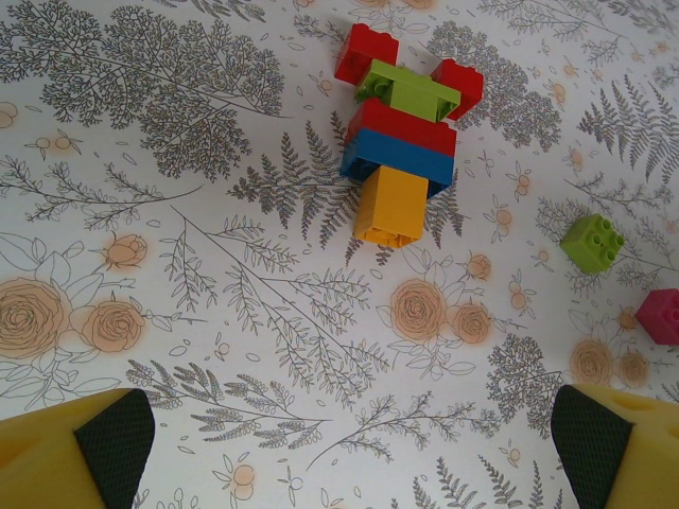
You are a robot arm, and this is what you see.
For someone standing behind the camera and looking the same way, is the green brick @ (592, 244) to their right or left?
(1) left
(2) right
2
Looking at a transparency of this image from the side where it reads correctly, is the magenta brick @ (659, 312) to the left or right?
(1) right
(2) left
1
